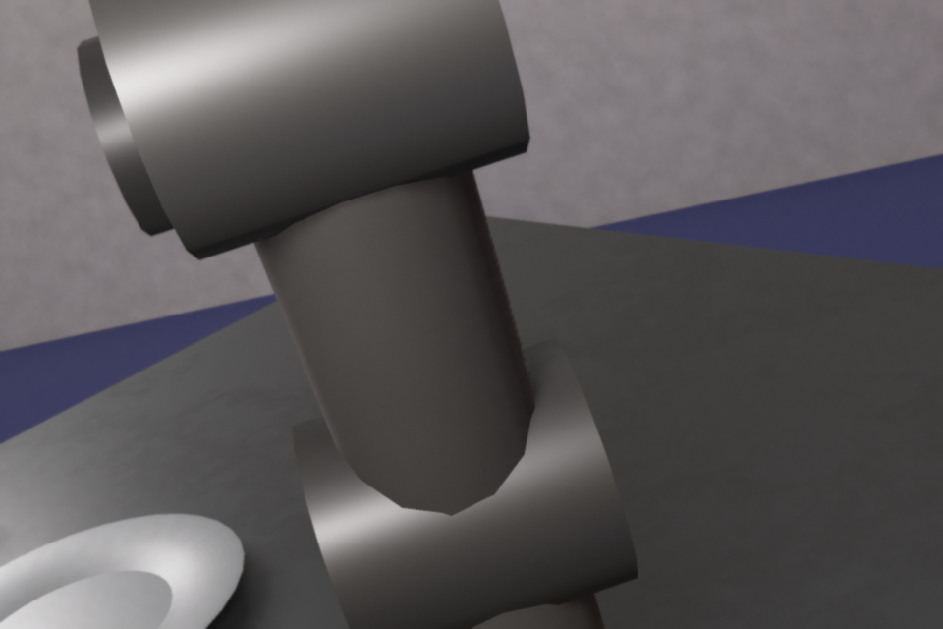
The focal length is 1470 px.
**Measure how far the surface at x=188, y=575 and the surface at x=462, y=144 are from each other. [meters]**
Roughly 0.556 metres in a straight line.

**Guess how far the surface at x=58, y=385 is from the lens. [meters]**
Roughly 3.704 metres from the viewpoint.

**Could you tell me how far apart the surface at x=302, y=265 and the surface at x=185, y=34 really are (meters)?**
Around 0.086 metres, point to point.

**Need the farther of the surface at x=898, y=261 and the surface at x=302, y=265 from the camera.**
Looks like the surface at x=898, y=261.

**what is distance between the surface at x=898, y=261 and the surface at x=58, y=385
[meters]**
approx 2.073 metres

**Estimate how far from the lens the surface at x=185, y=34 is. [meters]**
Around 0.389 metres.

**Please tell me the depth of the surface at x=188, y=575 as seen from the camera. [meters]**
I'd estimate 0.904 metres.

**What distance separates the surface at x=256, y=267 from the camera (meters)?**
Close to 3.861 metres.

